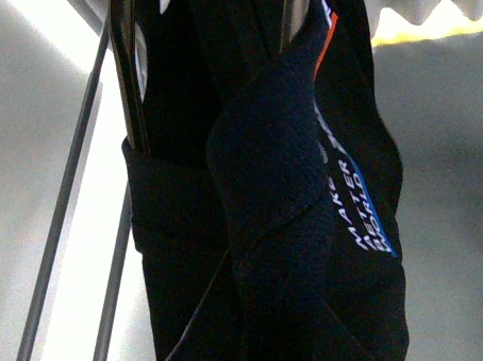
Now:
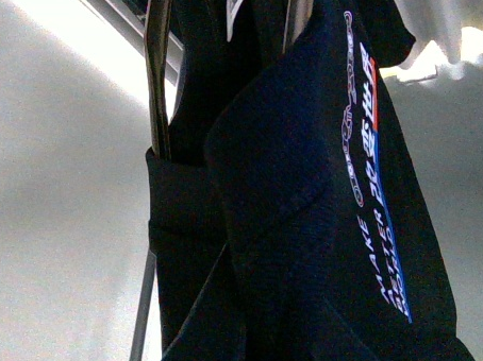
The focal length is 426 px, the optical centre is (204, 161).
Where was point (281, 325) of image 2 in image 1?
on the gripper
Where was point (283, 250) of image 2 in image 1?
on the gripper
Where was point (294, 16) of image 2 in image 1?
on the gripper
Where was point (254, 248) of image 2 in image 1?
on the gripper
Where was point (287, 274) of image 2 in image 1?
on the gripper
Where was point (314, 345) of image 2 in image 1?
on the gripper
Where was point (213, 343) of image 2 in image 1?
on the gripper
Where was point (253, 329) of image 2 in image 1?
on the gripper
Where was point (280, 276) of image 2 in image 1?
on the gripper
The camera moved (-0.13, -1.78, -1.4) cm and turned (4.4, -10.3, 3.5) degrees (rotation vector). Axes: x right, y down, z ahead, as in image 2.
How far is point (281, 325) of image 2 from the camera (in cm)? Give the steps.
Same point in image 1: it moves with the camera, so can't triangulate
Depth by eye ≈ 6.4 cm
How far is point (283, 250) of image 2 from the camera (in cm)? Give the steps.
Same point in image 1: it moves with the camera, so can't triangulate
Depth by eye ≈ 6.4 cm
